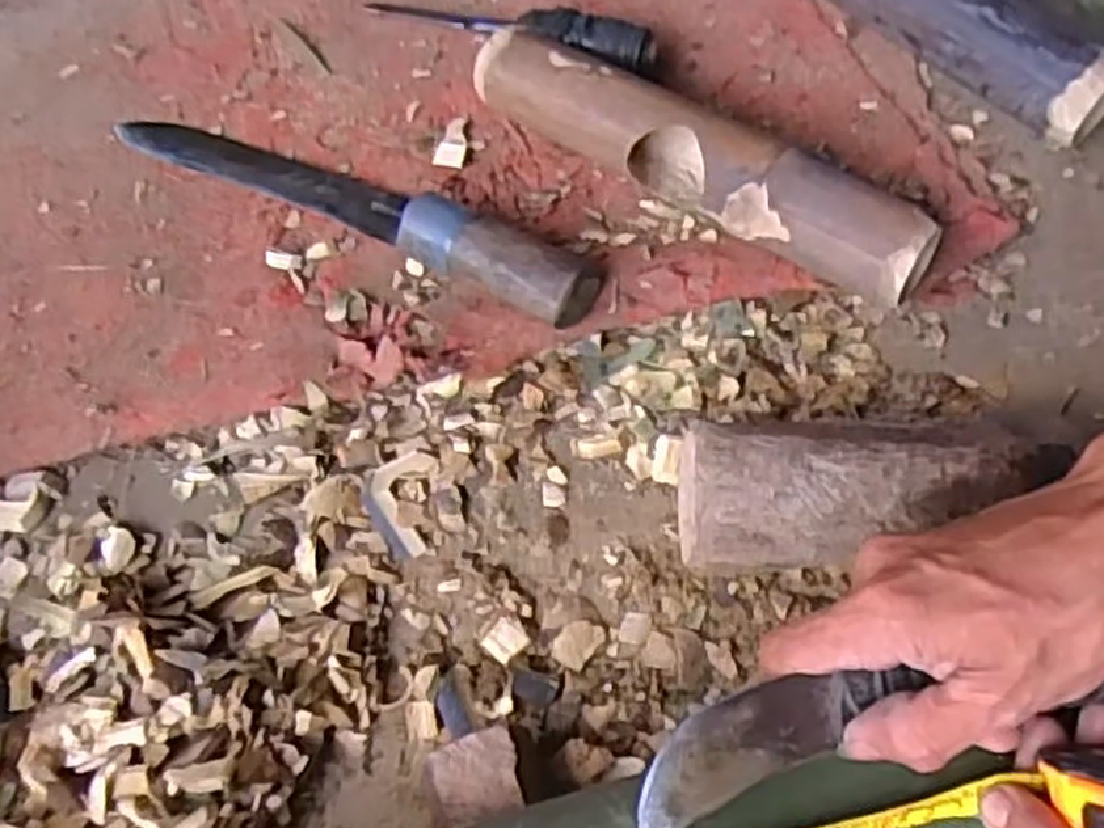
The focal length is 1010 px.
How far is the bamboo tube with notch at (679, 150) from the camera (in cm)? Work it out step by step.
Endpoints: (478, 51), (926, 270)
Real size ~ 27.9 cm
Size in pixels = sqrt((926 - 478)**2 + (270 - 51)**2) = 499 px
Distance from the camera = focal length * real size / size in pixels = 1010 * 27.9 / 499 = 56.5 cm
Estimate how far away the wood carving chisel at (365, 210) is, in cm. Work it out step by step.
Endpoints: (133, 121), (587, 313)
Real size ~ 28.1 cm
Size in pixels = sqrt((587 - 133)**2 + (313 - 121)**2) = 493 px
Distance from the camera = focal length * real size / size in pixels = 1010 * 28.1 / 493 = 57.6 cm
